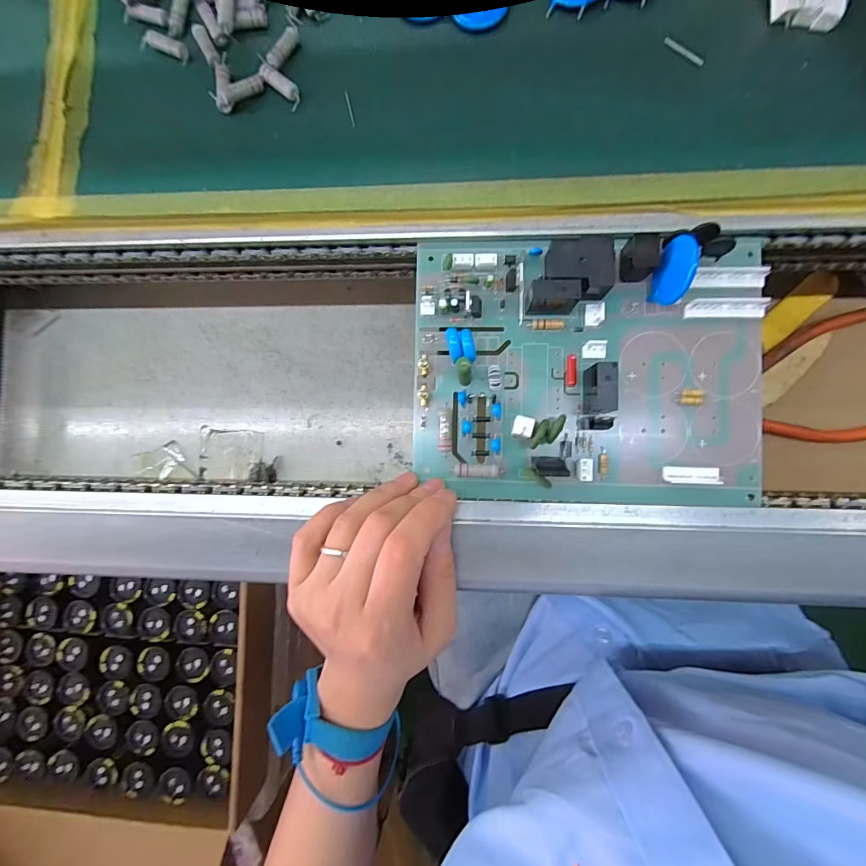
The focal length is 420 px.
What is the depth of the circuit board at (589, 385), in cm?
22.0
